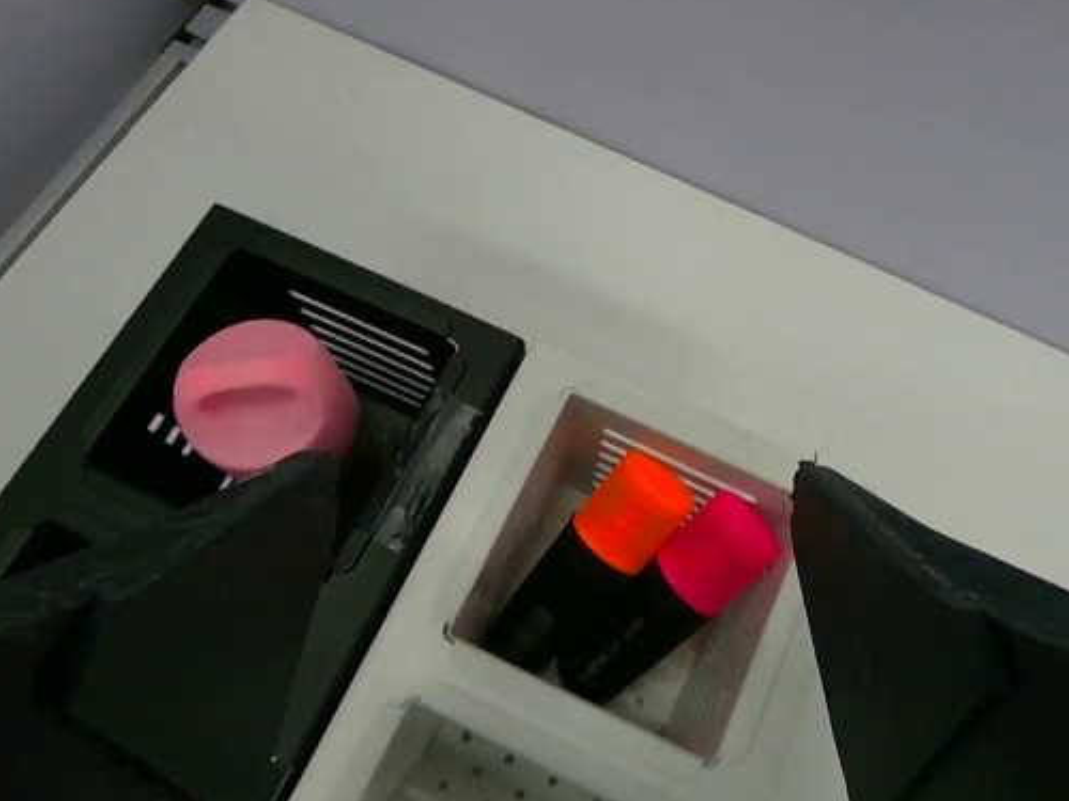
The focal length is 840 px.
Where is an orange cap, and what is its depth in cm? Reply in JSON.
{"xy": [642, 500], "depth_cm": 24.8}
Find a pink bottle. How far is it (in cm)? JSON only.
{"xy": [261, 394], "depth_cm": 21.1}
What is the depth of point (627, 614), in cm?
25.9
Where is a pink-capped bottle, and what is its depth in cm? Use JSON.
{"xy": [727, 547], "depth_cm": 23.9}
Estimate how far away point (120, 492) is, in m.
0.22
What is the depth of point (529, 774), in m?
0.30
